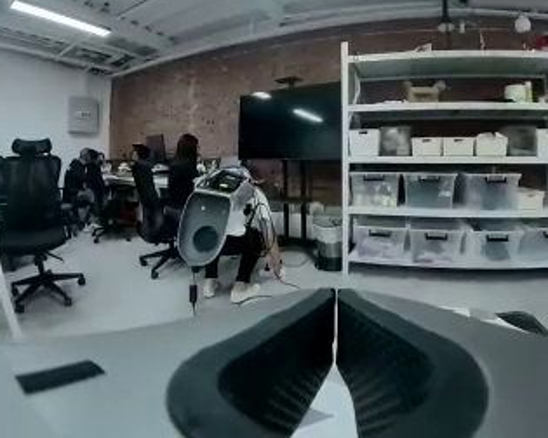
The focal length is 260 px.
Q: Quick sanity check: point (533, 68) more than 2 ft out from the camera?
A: yes
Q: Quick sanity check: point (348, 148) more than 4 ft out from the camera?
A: yes
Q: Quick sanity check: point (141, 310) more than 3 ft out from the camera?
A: yes
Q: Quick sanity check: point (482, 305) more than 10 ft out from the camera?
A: no
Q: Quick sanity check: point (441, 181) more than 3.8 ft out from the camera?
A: yes
